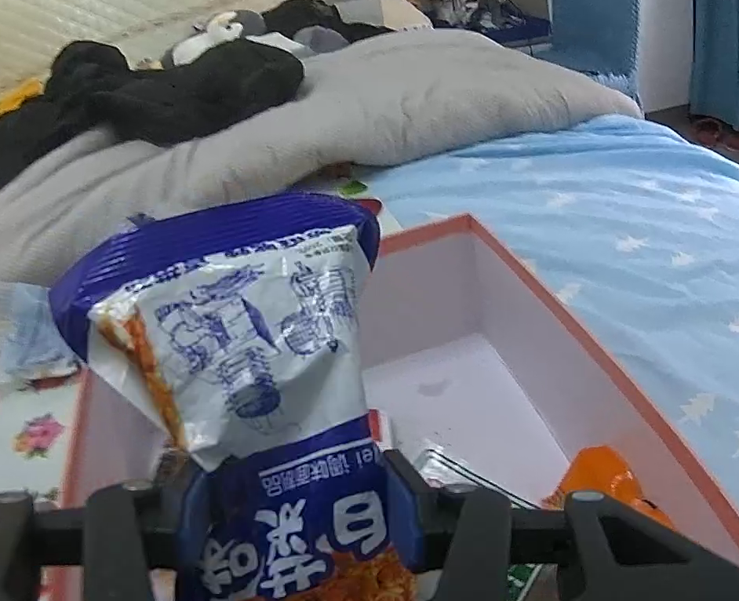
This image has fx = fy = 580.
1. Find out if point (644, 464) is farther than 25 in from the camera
Nope
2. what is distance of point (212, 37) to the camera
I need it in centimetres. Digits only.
140.2
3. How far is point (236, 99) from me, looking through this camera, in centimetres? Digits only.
83.8
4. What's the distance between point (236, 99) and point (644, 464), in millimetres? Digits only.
771
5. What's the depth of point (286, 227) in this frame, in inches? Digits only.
5.7
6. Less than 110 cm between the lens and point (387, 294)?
Yep
